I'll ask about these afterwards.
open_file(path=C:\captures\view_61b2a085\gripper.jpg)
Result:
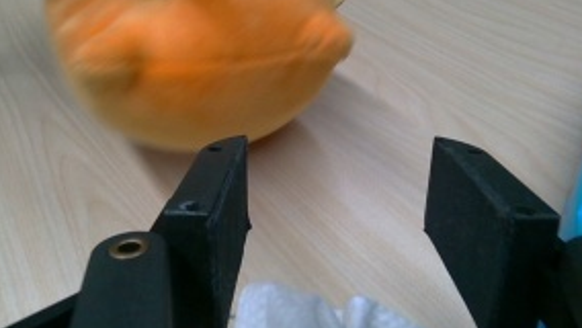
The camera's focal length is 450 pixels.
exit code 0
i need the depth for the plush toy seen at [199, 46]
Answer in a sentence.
The camera sees the plush toy seen at [199, 46] at a depth of 16.7 cm.

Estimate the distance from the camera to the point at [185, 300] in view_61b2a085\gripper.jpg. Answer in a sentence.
Along the camera's viewing axis, the point at [185, 300] in view_61b2a085\gripper.jpg is 7.4 cm out.

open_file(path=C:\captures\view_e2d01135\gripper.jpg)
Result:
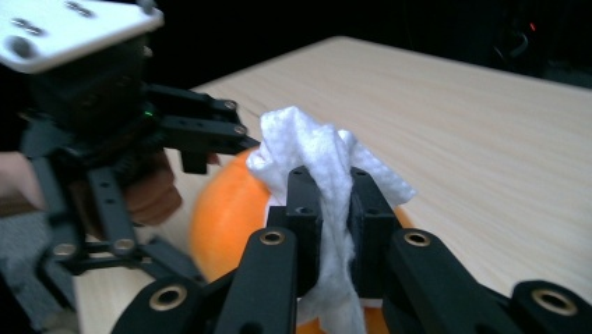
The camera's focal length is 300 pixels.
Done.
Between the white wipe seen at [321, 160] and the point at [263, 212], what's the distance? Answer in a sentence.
The white wipe seen at [321, 160] and the point at [263, 212] sit about 3.0 cm from each other.

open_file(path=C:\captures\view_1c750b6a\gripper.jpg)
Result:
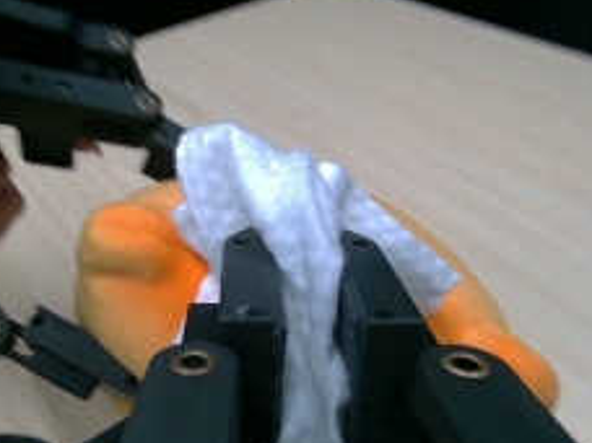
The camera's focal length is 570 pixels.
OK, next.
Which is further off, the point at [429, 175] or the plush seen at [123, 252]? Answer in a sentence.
Comparing how far the point at [429, 175] and the plush seen at [123, 252] are from the camera, the farther is the point at [429, 175].

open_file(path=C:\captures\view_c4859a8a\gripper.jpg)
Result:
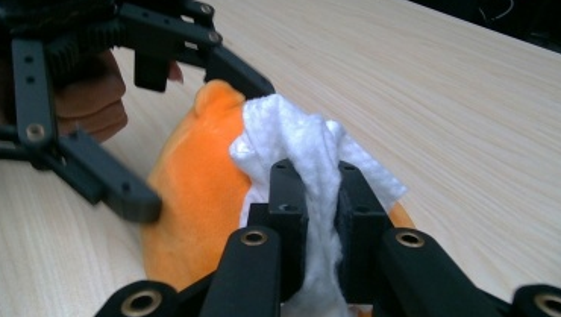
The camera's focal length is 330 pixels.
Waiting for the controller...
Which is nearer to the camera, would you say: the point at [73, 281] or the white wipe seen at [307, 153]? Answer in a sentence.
In the comparison between the point at [73, 281] and the white wipe seen at [307, 153], the closer to the camera is the white wipe seen at [307, 153].

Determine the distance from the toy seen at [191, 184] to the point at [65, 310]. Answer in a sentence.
The distance separating the toy seen at [191, 184] and the point at [65, 310] is roughly 14.6 cm.

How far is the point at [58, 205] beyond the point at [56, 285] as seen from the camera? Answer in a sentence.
Depth-wise, the point at [58, 205] exceeds the point at [56, 285] by 4.2 cm.

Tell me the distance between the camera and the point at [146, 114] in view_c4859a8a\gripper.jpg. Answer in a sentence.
The z-distance from the camera to the point at [146, 114] in view_c4859a8a\gripper.jpg is 31.8 cm.

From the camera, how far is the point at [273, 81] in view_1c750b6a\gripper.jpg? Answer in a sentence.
The distance from the camera to the point at [273, 81] in view_1c750b6a\gripper.jpg is 49.4 cm.

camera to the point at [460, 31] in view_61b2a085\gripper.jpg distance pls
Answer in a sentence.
Relative to the camera, the point at [460, 31] in view_61b2a085\gripper.jpg sits at a depth of 31.6 cm.

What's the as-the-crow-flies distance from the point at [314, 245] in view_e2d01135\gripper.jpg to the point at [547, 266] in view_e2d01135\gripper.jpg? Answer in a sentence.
The vector from the point at [314, 245] in view_e2d01135\gripper.jpg to the point at [547, 266] in view_e2d01135\gripper.jpg has a length of 23.2 cm.

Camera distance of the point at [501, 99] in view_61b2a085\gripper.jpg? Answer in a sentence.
Looking through the camera, the point at [501, 99] in view_61b2a085\gripper.jpg is about 26.4 cm away.

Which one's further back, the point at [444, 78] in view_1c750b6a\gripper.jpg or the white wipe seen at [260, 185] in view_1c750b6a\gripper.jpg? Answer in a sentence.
Ranking the point at [444, 78] in view_1c750b6a\gripper.jpg and the white wipe seen at [260, 185] in view_1c750b6a\gripper.jpg by depth, the farther comes out as the point at [444, 78] in view_1c750b6a\gripper.jpg.

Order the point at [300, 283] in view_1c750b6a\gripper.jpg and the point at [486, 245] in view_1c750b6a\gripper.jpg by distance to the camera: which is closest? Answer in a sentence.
Between the point at [486, 245] in view_1c750b6a\gripper.jpg and the point at [300, 283] in view_1c750b6a\gripper.jpg, the nearer to the camera turns out to be the point at [300, 283] in view_1c750b6a\gripper.jpg.

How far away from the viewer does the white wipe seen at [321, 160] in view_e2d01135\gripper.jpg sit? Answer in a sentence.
The white wipe seen at [321, 160] in view_e2d01135\gripper.jpg has a depth from the camera of 9.6 cm.

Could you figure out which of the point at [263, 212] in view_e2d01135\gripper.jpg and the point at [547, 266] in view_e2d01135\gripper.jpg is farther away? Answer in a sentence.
Of the point at [263, 212] in view_e2d01135\gripper.jpg and the point at [547, 266] in view_e2d01135\gripper.jpg, the camera is farther from the point at [547, 266] in view_e2d01135\gripper.jpg.

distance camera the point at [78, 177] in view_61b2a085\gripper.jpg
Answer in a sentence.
The camera sees the point at [78, 177] in view_61b2a085\gripper.jpg at a depth of 23.9 cm.

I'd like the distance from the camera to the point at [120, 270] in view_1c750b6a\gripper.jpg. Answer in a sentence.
The z-distance from the camera to the point at [120, 270] in view_1c750b6a\gripper.jpg is 11.6 cm.

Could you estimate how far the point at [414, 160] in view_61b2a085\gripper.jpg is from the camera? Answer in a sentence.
The photo places the point at [414, 160] in view_61b2a085\gripper.jpg at a depth of 23.4 cm.

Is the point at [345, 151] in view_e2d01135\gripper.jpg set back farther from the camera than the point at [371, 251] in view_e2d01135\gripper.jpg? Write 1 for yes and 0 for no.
1

